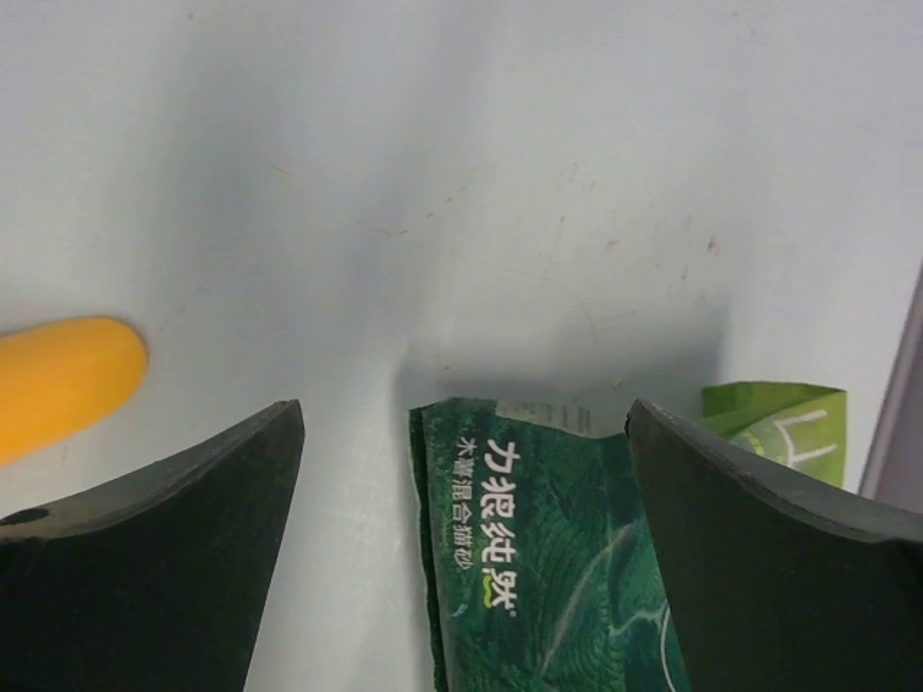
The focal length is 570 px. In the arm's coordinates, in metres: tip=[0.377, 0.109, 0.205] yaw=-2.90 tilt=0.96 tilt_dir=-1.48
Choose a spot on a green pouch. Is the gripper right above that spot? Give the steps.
Green pouch: at (545, 599)
Where the gripper would land: (396, 385)
Error right in the picture: about 0.055 m
Error up in the picture: about -0.091 m
Picture right, in the arm's axes = (cos(yaw), sin(yaw)) = (cos(-2.90), sin(-2.90)) = (-0.971, -0.239)
Picture up, in the arm's axes = (-sin(yaw), cos(yaw)) = (0.239, -0.971)
Move = error right * picture right + error up * picture up = 0.055 * (-0.971, -0.239) + (-0.091) * (0.239, -0.971) = (-0.075, 0.075) m
New position = tip + move = (0.377, 0.109) + (-0.075, 0.075) = (0.302, 0.184) m
Distance to move = sqrt((-0.075)^2 + 0.075^2) = 0.106 m
Lined up (within 0.02 m)? 0.106 >= 0.02, so no
